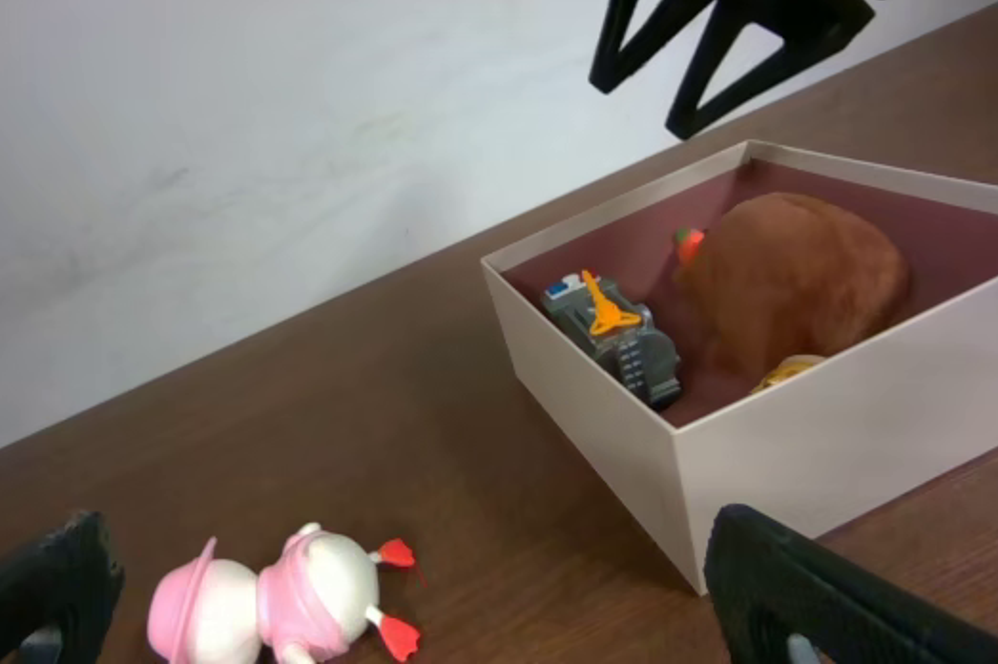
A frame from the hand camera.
Relative to where the gripper currently aims, the pink duck toy at (298, 607) lies 0.05 meters to the left and 0.16 meters down.
The along-axis distance from the fingertips to the pink duck toy at (298, 607) works out to 0.12 meters.
